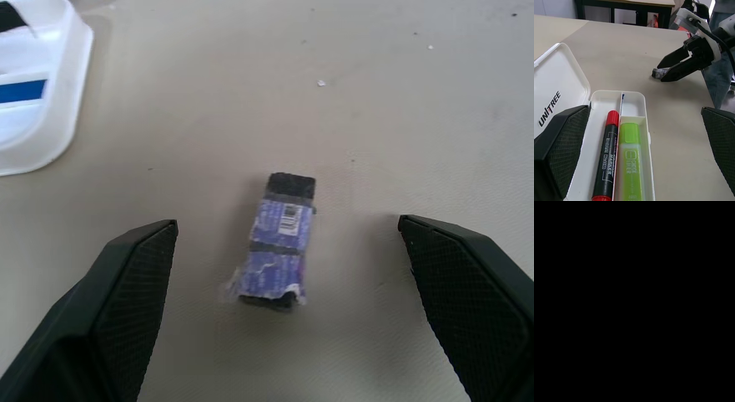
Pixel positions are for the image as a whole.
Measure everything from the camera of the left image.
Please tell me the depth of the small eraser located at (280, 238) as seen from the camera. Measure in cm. approx. 9.6 cm
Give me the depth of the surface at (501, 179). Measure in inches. approx. 4.3 in
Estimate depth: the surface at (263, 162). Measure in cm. approx. 12.3 cm
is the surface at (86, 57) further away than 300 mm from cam no
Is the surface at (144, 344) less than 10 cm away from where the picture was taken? yes
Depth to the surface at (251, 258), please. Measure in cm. approx. 9.4 cm
